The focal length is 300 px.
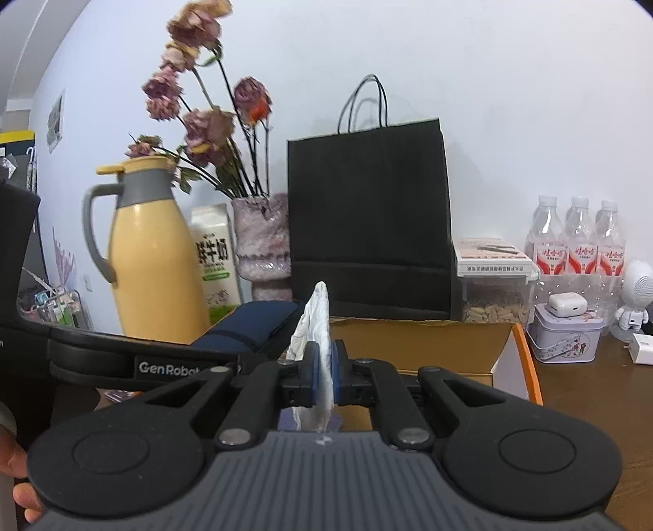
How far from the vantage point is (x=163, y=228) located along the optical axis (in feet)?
1.146

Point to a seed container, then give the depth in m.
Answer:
[494,298], 0.365 m

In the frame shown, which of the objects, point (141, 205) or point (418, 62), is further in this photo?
point (418, 62)

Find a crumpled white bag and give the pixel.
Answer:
(316, 323)

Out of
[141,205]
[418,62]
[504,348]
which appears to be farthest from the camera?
[418,62]

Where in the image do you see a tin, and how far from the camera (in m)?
(567, 339), 0.312 m

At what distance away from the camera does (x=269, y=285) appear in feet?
1.768

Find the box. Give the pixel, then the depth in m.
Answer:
[449, 347], 0.294 m

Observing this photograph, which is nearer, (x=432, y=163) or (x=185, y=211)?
(x=432, y=163)

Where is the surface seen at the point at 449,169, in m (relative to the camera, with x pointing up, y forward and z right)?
(0.172, 0.455, 0.204)

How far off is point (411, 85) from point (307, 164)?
0.234 metres

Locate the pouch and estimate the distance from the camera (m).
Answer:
(249,323), 0.229 m

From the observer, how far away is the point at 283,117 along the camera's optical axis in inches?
21.70

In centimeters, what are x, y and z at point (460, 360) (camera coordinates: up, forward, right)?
(-9.3, 29.4, 14.5)

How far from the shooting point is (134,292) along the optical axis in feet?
1.095

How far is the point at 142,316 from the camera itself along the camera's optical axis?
342mm

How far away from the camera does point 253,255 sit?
51.2 centimetres

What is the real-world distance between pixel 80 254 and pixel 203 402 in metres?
1.682

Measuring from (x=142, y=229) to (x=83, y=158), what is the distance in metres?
1.181

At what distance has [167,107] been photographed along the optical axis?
45.3 centimetres

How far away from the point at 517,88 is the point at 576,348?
414 millimetres

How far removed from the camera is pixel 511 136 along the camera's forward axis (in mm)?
390
